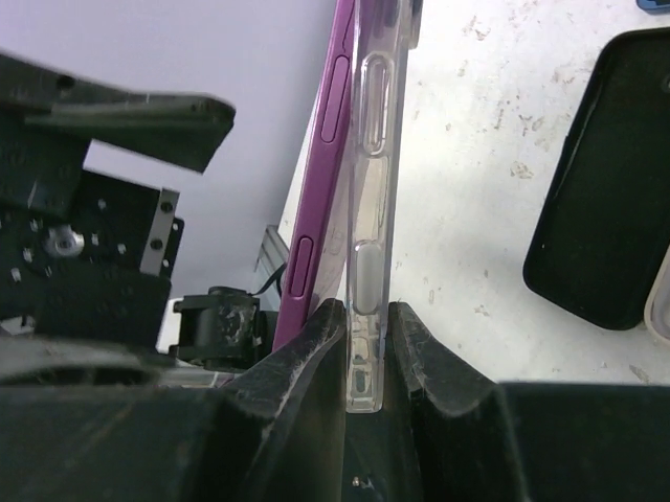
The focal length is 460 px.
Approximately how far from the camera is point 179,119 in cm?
17.7

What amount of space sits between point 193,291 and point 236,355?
362 millimetres

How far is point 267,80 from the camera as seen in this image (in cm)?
70.4

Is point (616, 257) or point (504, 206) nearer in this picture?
point (616, 257)

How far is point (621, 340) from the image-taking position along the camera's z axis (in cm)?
21.7

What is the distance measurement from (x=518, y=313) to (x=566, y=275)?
4.4cm

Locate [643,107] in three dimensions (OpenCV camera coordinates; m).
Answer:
(0.159, -0.075, 0.220)

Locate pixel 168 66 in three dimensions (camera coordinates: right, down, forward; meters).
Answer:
(-0.233, -0.259, 0.656)

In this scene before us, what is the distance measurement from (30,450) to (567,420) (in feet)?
0.120

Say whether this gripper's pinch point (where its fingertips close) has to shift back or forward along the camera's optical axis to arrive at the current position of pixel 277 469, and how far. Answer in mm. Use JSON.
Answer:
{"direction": "back", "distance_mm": 96}

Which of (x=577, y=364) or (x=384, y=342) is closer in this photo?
(x=384, y=342)

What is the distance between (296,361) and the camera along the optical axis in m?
0.090

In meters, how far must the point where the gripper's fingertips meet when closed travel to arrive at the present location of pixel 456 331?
0.203

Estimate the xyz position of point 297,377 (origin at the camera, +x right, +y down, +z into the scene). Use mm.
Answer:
(-6, 22, 82)

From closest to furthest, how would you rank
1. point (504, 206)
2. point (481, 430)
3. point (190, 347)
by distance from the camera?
point (481, 430) → point (504, 206) → point (190, 347)

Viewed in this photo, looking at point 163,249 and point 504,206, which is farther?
point 504,206

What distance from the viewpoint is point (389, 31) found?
88 mm

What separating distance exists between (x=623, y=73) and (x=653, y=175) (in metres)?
0.063

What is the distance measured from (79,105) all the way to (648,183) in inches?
10.27

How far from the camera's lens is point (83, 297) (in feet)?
0.705

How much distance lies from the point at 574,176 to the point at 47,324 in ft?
0.909

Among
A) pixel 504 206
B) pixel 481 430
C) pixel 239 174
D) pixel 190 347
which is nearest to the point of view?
pixel 481 430

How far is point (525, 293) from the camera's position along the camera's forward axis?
0.911 feet

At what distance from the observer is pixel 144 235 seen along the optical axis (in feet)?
0.762

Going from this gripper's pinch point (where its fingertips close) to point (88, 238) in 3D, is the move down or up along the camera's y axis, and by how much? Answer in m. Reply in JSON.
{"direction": "up", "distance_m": 0.024}

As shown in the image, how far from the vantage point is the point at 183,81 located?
2.195 ft

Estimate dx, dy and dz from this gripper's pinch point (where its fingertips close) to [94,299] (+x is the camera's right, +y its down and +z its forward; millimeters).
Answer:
(-119, 4, 67)
